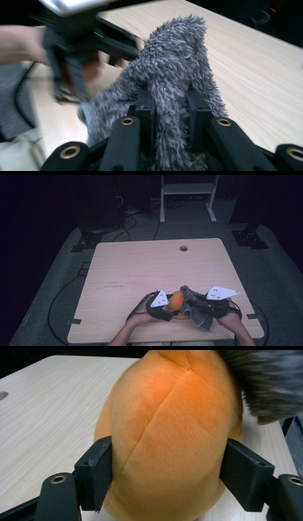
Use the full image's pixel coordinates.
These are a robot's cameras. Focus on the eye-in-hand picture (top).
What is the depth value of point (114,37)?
19.6 cm
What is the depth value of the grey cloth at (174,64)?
8.3 cm
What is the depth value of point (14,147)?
28.8 cm
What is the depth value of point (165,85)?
8.3 cm
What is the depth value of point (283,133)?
23.5 cm
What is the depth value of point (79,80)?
15.5 cm
